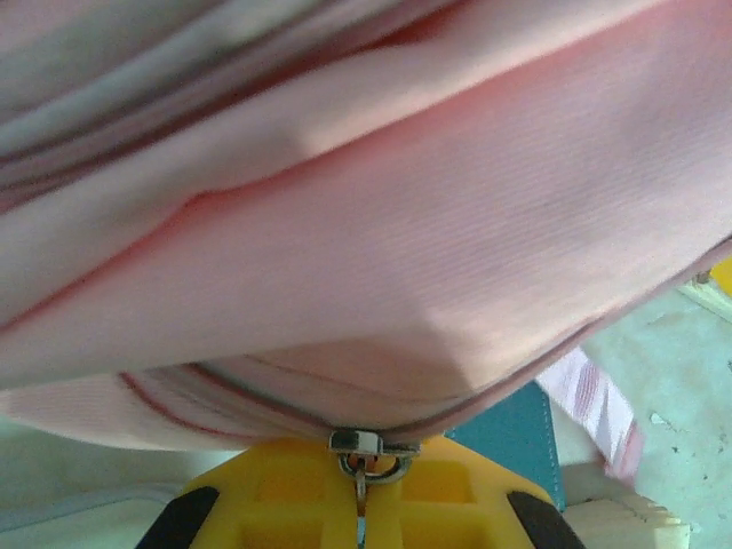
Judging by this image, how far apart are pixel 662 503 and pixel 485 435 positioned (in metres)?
0.10

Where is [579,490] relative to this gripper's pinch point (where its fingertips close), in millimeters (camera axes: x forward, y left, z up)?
(107, -99, -61)

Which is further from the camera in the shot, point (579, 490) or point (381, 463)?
point (579, 490)

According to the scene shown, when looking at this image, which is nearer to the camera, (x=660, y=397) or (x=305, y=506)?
(x=305, y=506)

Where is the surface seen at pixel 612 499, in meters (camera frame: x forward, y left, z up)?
(0.202, -0.115, -0.100)

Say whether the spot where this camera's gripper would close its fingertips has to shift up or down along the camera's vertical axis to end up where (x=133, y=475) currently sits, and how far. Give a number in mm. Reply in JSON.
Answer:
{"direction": "down", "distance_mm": 38}

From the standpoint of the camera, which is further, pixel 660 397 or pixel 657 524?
pixel 660 397

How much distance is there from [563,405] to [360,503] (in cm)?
16.8

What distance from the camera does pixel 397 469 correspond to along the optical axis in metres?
0.07

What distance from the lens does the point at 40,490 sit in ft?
0.52

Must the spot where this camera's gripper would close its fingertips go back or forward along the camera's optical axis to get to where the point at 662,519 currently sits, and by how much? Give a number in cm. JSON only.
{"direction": "forward", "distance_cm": 9.0}

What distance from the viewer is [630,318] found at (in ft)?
0.69

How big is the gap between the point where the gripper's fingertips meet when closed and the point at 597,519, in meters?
0.15

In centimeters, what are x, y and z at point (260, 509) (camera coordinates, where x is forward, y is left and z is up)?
(6.0, 1.3, -3.1)

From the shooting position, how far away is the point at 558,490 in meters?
0.18

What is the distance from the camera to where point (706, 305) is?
0.715ft

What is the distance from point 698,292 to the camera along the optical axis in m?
0.22

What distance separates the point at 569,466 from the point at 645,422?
44mm

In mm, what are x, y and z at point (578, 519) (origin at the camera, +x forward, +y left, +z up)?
(183, -90, -99)

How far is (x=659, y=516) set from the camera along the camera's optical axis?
18.6cm

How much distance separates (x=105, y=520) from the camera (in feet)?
0.52

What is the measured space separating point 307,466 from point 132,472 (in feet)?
0.41

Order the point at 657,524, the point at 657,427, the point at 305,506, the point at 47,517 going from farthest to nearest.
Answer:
the point at 657,427 > the point at 657,524 > the point at 47,517 > the point at 305,506

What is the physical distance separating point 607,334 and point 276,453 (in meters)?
0.18

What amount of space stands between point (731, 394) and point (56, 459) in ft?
0.98

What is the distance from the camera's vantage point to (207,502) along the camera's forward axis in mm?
61

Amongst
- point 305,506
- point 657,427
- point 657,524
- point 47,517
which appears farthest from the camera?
point 657,427
